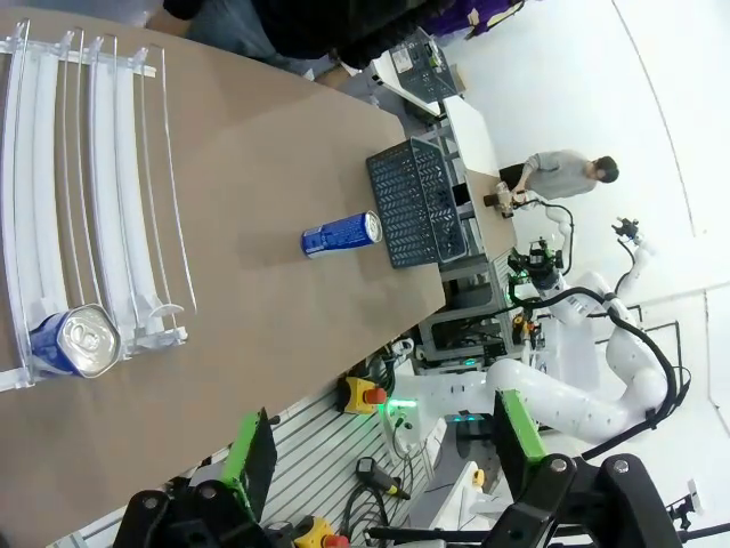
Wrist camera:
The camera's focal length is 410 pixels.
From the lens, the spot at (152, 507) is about 83 millimeters away.
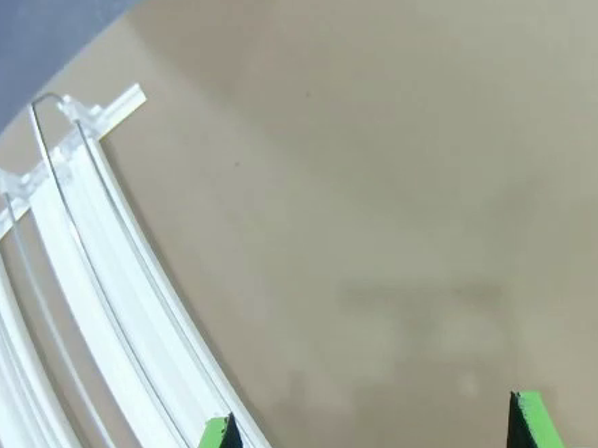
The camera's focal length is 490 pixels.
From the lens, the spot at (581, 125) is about 235 millimeters away.
